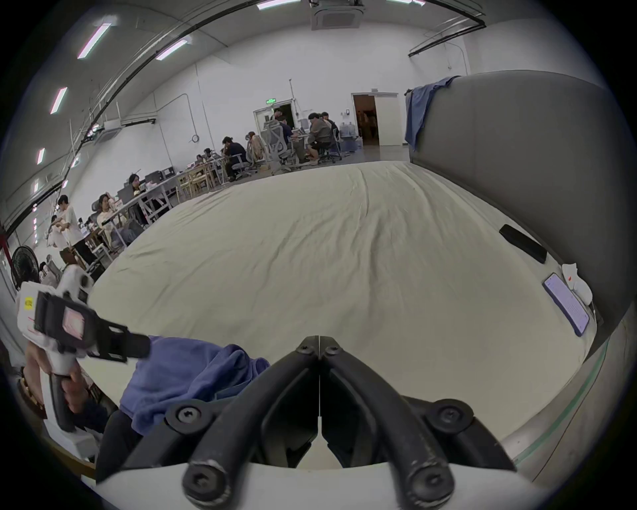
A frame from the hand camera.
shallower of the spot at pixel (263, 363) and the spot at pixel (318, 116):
the spot at pixel (263, 363)
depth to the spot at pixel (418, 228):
439mm
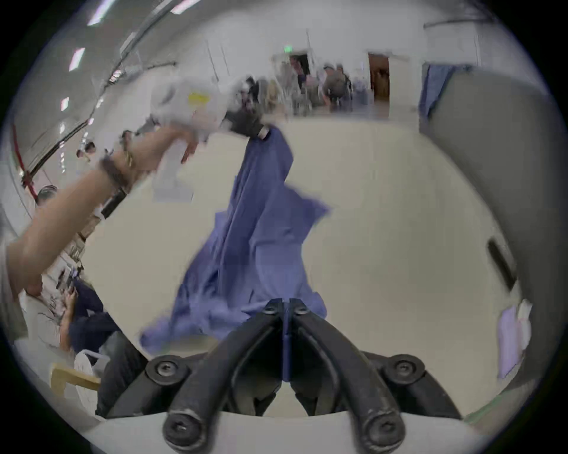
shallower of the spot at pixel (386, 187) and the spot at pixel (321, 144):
the spot at pixel (386, 187)
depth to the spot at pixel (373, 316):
234mm
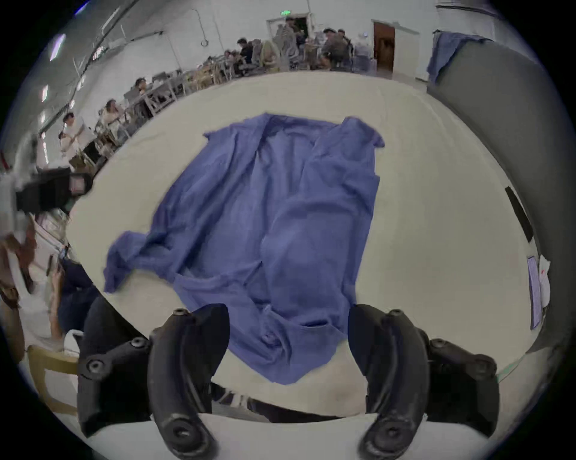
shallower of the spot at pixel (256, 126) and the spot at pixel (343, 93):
the spot at pixel (256, 126)
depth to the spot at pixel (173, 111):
750mm
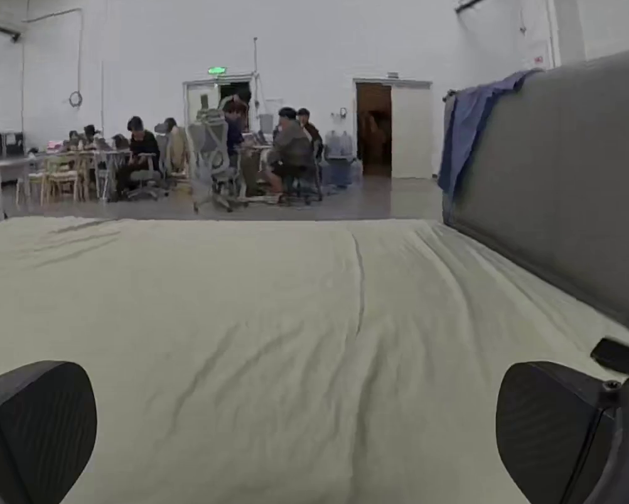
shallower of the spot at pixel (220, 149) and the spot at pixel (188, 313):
the spot at pixel (188, 313)
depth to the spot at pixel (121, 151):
4429mm
